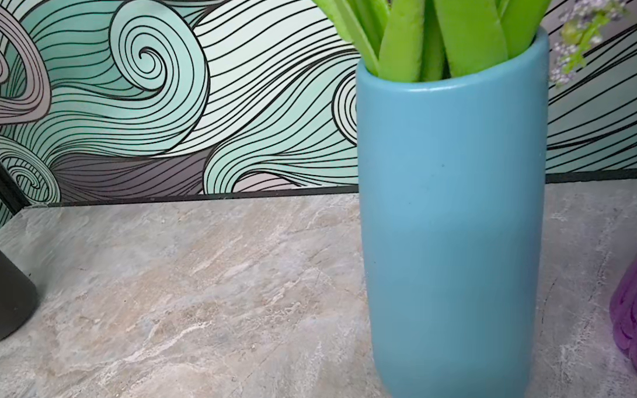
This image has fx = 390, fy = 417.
Operator: Camera-to-point at <48, 250> range in centimetres? Just the number.
Robot: 55
Operator: what depth is the blue vase at pixel <452, 231> at
(in centimetres) Just the number.
Robot: 19
Operator: Say the depth of the point at <500, 359>. (in centimetres) Just the number.
Robot: 24
Operator: the depth at the point at <129, 127> in centimetres? Just the number.
Robot: 58
Operator: How much more distant from the viewpoint is the point at <289, 93> than the point at <353, 278> in centimetres? Just the number.
Robot: 11
Operator: how far away is the point at <82, 380> from the camera in this shot
(in centimetres) Just the number.
Robot: 35
Operator: How far back from the lens is the point at <268, 63> in centimetres? Just the number.
Robot: 49
